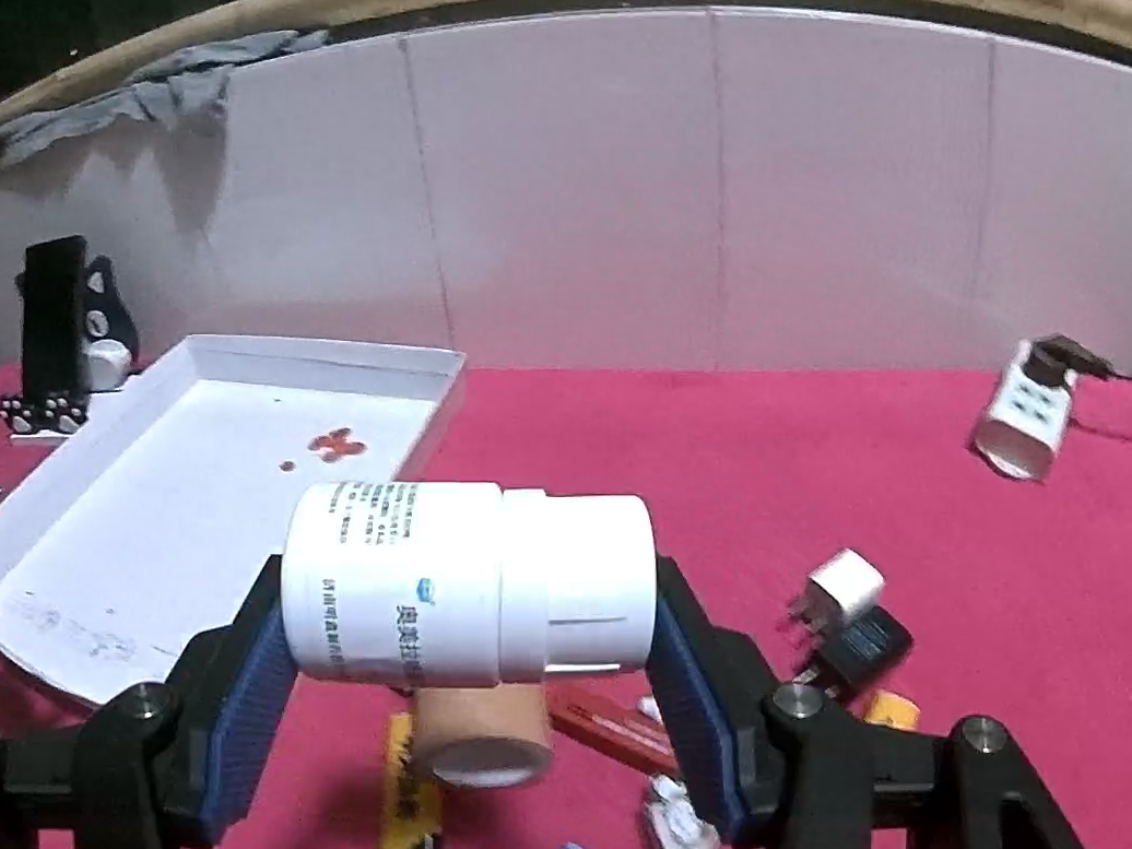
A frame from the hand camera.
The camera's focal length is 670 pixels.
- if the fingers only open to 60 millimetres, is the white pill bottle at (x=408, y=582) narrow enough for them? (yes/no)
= Yes.
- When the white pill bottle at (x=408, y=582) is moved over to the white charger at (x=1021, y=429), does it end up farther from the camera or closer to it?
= farther
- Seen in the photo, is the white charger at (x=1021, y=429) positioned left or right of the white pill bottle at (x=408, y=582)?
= right
